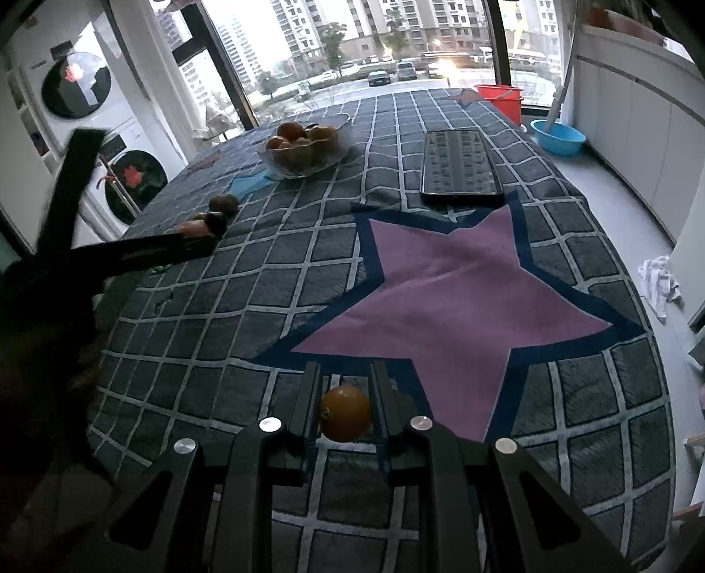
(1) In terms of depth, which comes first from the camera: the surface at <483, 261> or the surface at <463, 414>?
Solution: The surface at <463, 414>
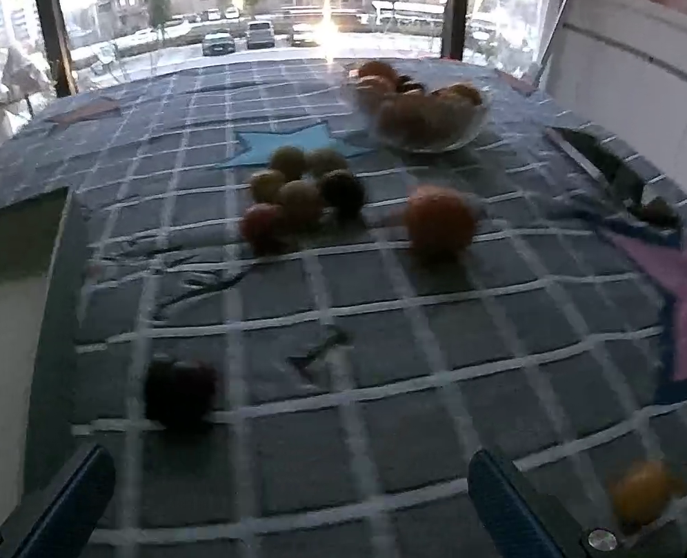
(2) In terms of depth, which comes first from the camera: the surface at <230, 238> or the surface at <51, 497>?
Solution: The surface at <51, 497>
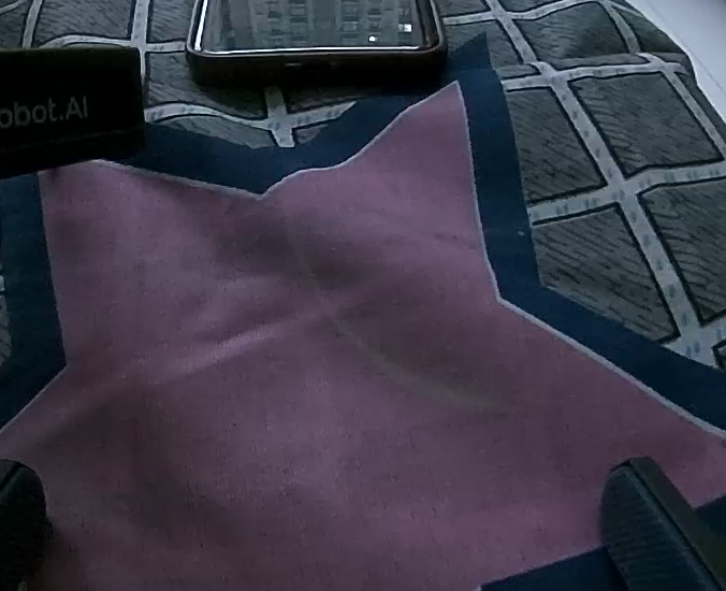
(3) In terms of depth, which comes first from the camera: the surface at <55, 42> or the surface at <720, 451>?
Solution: The surface at <720, 451>
